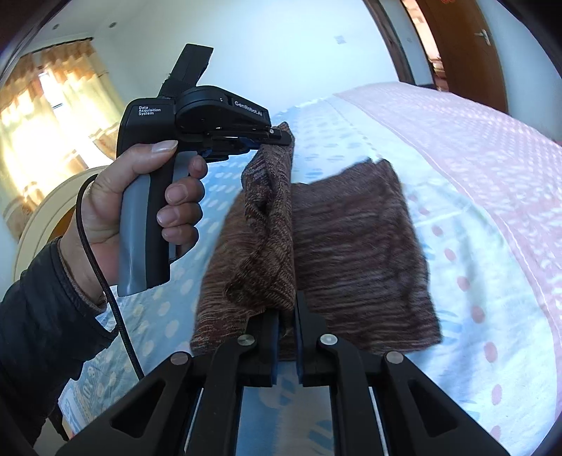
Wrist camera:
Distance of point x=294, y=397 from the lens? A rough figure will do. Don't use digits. Four inches
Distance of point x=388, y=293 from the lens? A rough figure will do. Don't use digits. Five inches
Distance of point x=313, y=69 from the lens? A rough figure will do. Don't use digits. Sixty inches
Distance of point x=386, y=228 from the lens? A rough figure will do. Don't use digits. Seven inches
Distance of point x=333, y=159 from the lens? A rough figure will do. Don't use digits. Twelve inches
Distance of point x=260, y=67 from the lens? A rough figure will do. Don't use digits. Sixty inches
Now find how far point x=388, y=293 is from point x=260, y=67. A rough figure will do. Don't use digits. Eighty-six inches
